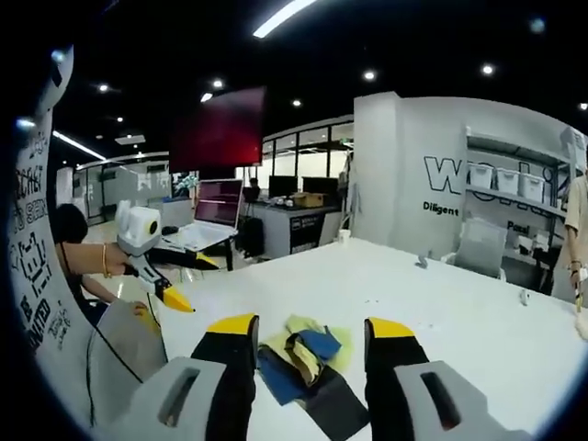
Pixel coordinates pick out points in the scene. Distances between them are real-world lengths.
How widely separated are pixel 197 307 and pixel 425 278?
2.376 ft

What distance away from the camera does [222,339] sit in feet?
0.23

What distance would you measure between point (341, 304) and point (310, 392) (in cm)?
27.0

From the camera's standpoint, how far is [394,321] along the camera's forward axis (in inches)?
15.04

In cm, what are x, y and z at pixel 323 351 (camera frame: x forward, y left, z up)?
(31.6, -3.6, -23.3)

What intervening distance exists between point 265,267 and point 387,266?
0.47 metres

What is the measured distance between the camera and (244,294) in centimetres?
57.2

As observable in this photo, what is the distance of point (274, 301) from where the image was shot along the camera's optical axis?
1.712 feet

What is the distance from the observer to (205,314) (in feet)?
1.53

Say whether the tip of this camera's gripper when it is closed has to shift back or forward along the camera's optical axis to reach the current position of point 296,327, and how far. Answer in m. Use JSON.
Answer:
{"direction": "forward", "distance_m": 0.278}

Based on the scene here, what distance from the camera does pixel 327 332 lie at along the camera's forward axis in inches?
14.96

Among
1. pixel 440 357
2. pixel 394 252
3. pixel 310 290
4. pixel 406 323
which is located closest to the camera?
pixel 440 357

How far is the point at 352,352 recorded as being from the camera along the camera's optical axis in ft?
1.04

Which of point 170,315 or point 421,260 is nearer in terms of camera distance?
point 170,315

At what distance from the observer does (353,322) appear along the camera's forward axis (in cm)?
40.2

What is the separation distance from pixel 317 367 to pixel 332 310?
0.620 ft

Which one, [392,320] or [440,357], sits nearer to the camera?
[440,357]

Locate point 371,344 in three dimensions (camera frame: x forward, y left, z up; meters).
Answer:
(0.073, -0.030, -0.052)

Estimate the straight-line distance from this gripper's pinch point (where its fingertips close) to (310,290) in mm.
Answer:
456

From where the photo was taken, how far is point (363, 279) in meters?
0.59

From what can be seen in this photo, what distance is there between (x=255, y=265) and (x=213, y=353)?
0.76 m

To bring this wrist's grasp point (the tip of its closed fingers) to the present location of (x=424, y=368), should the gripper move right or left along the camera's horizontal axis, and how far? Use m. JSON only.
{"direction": "right", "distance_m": 0.031}

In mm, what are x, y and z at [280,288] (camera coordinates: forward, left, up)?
(595, 78, -188)

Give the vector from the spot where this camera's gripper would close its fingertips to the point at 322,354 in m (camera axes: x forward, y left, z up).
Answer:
(0.182, -0.020, -0.180)

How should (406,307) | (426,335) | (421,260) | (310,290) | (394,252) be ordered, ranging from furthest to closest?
(394,252), (421,260), (310,290), (406,307), (426,335)

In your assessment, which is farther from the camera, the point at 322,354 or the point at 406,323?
the point at 406,323

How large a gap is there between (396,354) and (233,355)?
0.07 meters
